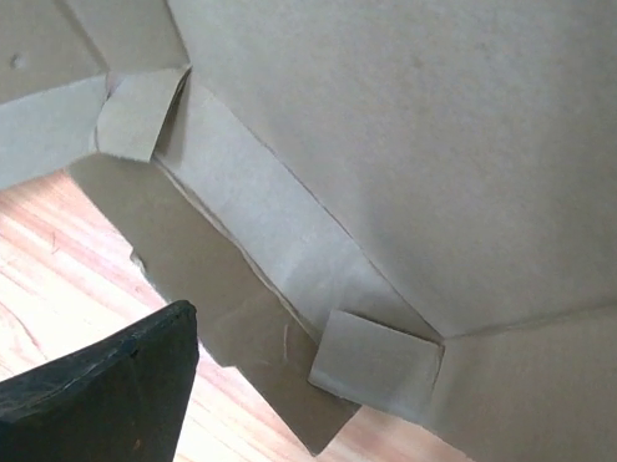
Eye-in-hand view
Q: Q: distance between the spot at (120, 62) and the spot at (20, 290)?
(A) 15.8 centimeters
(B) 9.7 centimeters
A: B
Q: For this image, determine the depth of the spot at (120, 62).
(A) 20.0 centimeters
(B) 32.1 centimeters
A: A
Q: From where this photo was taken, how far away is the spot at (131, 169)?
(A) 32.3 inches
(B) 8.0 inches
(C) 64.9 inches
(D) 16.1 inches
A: B
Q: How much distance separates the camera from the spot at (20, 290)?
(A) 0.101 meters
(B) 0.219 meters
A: B
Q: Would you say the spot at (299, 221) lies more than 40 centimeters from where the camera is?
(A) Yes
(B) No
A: B
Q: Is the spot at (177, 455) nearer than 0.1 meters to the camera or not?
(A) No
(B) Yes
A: A
